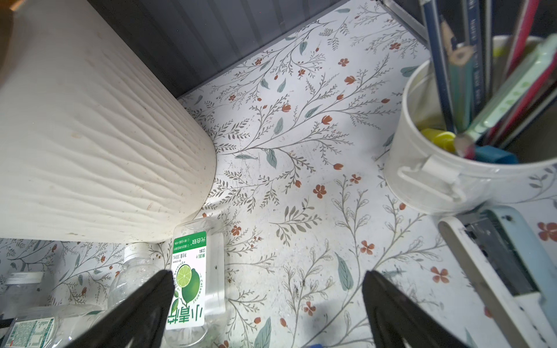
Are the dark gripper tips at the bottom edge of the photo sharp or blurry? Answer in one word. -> Blurry
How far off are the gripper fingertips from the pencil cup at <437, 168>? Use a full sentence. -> From the end effector fingertips to the pencil cup at <437, 168> it is 129 mm.
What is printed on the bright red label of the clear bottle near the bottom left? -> The label is green and white, not red; it shows a green citrus fruit.
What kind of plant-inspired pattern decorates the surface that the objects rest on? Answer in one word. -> Floral
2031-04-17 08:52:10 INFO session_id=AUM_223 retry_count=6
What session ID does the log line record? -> AUM_223
